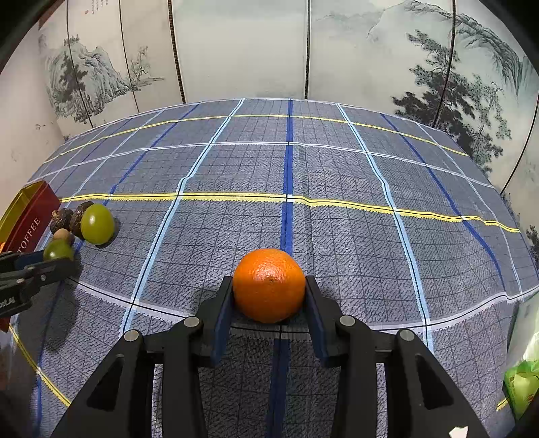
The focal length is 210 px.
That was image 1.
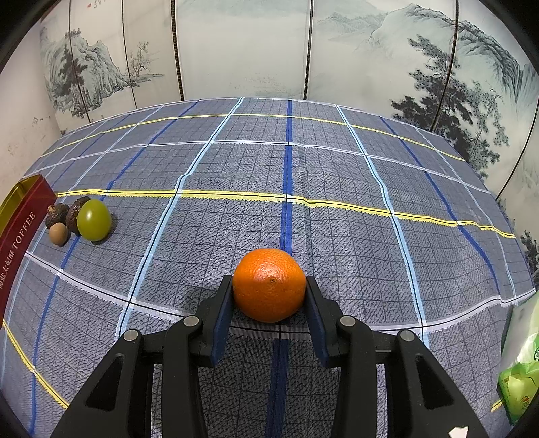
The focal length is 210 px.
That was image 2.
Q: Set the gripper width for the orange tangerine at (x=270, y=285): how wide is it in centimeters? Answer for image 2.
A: 3.7
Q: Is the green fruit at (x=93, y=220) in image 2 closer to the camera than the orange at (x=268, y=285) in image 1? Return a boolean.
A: False
